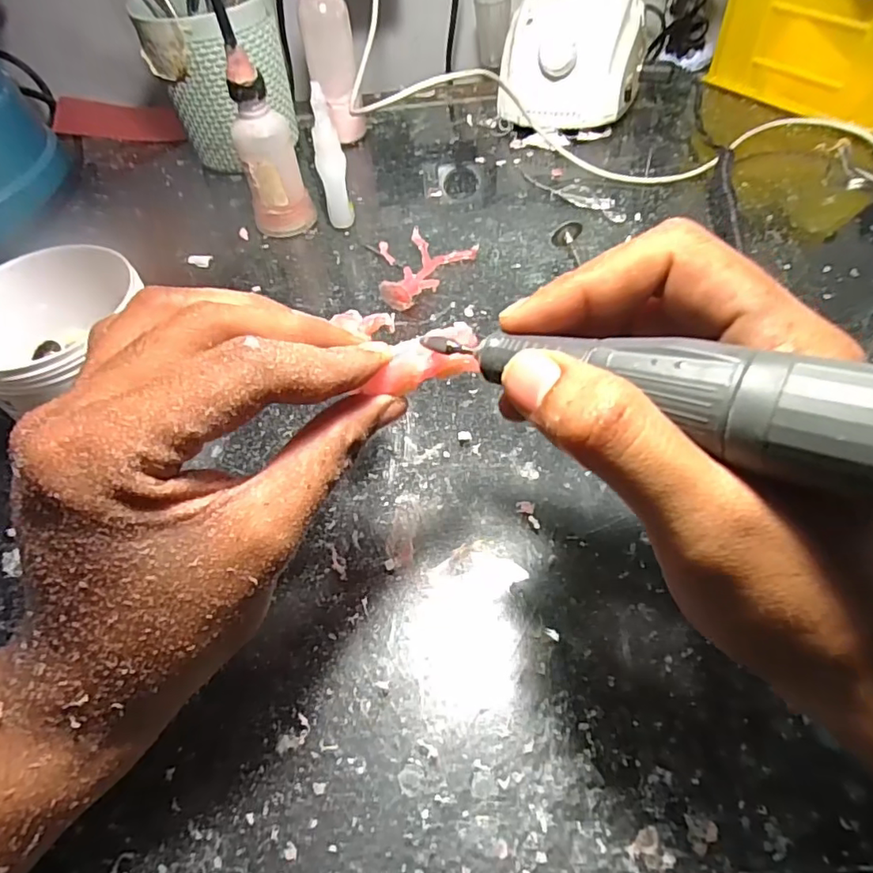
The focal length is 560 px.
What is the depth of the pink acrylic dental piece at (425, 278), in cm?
35.3
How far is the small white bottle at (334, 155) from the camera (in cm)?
37.4
